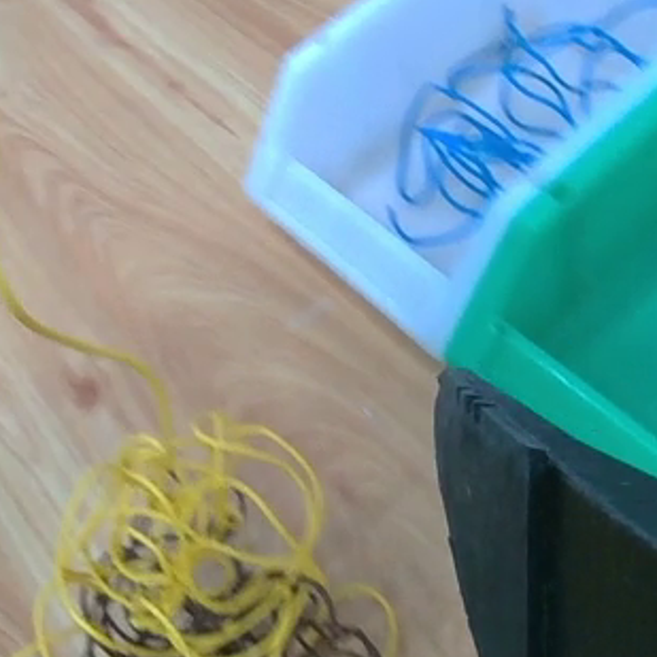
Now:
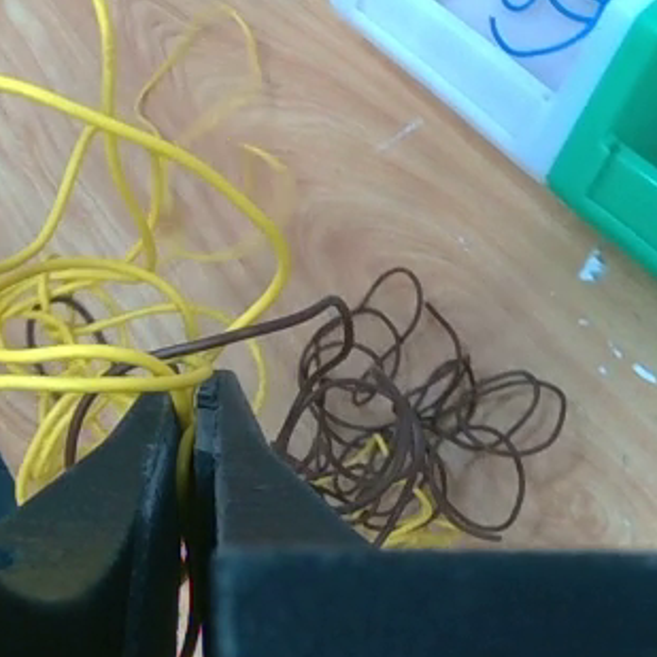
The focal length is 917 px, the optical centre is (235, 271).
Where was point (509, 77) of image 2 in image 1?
[407, 263]
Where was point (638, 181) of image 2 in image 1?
[525, 360]
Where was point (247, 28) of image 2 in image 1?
[168, 212]
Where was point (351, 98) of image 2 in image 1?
[265, 279]
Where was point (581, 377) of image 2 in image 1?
hidden
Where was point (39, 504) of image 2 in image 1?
on the gripper
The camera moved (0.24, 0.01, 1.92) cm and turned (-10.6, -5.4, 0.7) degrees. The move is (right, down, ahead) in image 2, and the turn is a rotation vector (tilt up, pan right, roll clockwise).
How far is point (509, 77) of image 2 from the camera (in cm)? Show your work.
Same point in image 1: (407, 263)
Lens distortion: small
Corrected for the turn = (407, 263) rotated by (10.6, 5.4, -0.7) degrees = (502, 86)
Parallax in y = 86 - 77 = 9 px, too small to triangulate
Estimated depth ≈ 31.5 cm
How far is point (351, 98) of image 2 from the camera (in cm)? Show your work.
Same point in image 1: (265, 279)
Lens distortion: small
Corrected for the turn = (265, 279) rotated by (10.6, 5.4, -0.7) degrees = (353, 106)
Parallax in y = 106 - 98 = 8 px, too small to triangulate
Estimated depth ≈ 38.8 cm
